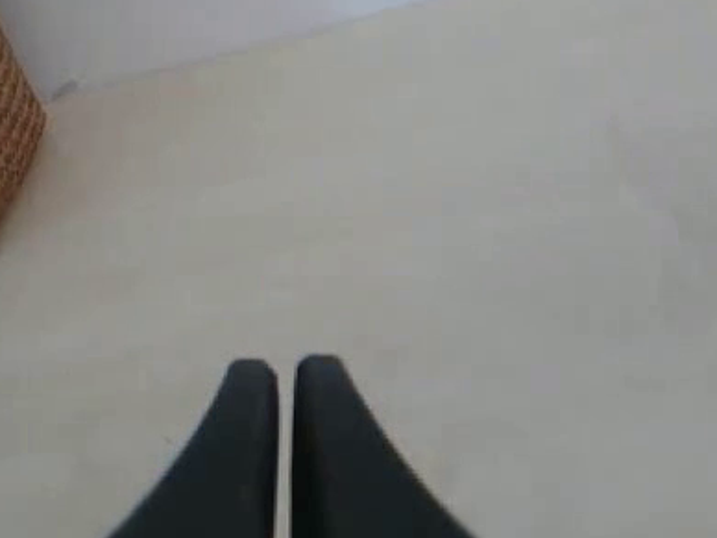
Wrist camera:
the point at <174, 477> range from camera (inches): 3.4
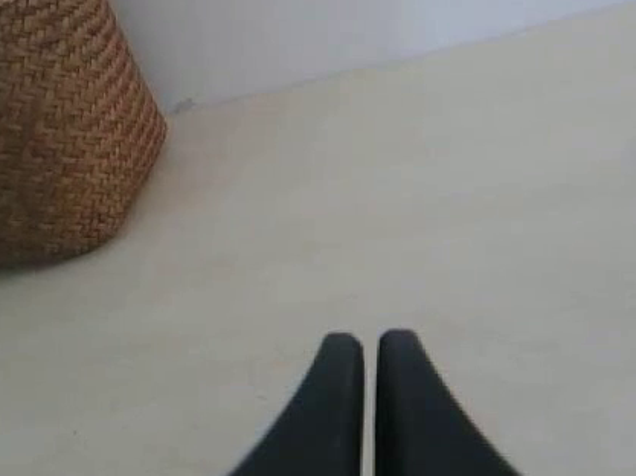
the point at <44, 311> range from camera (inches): 19.6
